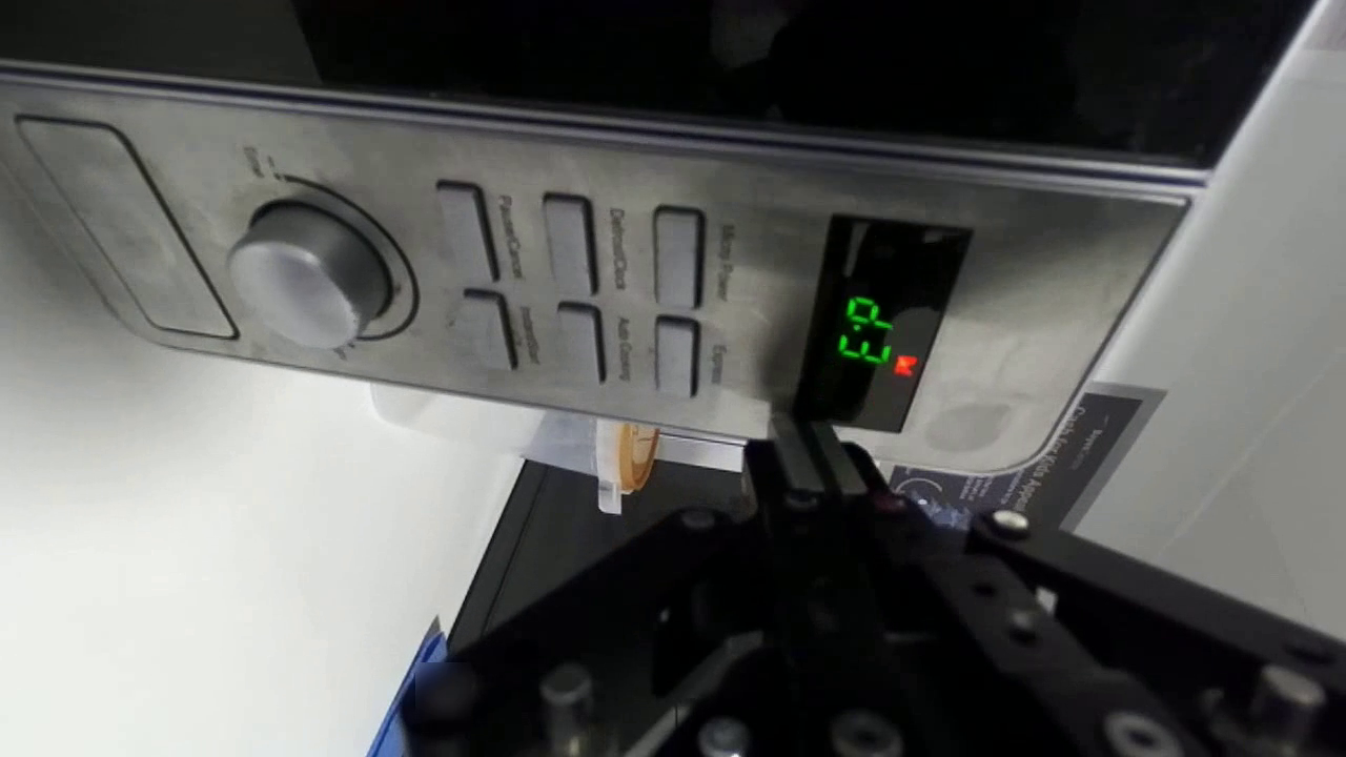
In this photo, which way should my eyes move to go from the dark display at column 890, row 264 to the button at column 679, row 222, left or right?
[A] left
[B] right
[A] left
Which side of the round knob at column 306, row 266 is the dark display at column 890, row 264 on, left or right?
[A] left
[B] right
[B] right
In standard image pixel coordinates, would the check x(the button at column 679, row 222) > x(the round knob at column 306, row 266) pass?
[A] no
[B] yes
[B] yes
